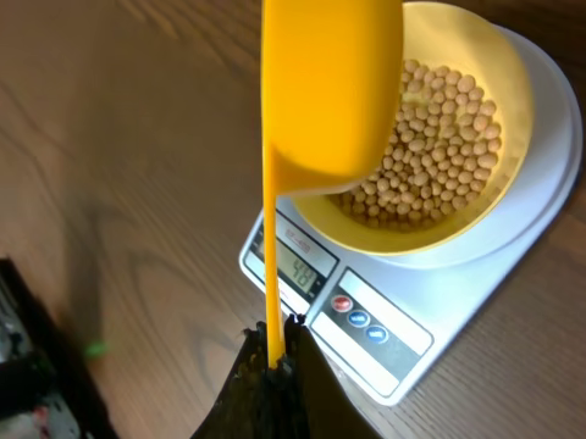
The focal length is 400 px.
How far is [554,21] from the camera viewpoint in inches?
9.02

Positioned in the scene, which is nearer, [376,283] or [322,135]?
[322,135]

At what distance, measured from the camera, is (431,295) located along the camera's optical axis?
0.23 metres

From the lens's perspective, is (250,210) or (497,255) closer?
(497,255)

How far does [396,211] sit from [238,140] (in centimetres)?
17.0

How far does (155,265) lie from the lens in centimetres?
38.4

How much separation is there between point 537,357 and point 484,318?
0.03 meters

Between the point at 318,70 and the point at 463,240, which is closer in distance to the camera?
the point at 318,70

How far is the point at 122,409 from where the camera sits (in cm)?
40.0

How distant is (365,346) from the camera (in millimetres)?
256

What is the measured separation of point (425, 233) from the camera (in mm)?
202

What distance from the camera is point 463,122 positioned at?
20.9cm

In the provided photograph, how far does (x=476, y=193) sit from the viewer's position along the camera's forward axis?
0.20 m

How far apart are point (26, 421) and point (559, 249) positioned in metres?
0.54

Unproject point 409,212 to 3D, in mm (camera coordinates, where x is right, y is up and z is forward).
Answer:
(62, 4, 217)

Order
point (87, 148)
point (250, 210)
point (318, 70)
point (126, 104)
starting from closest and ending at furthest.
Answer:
point (318, 70)
point (250, 210)
point (126, 104)
point (87, 148)

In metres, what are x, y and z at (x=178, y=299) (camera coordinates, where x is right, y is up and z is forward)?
(-0.108, -0.075, 0.367)

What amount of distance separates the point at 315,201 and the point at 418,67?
0.301 feet

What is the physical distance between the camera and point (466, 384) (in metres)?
0.24

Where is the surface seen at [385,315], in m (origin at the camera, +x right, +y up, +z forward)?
(0.056, -0.059, 0.248)

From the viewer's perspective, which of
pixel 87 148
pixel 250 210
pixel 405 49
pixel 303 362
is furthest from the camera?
pixel 87 148

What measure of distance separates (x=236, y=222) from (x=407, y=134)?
0.551 feet

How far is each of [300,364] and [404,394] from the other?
200 millimetres
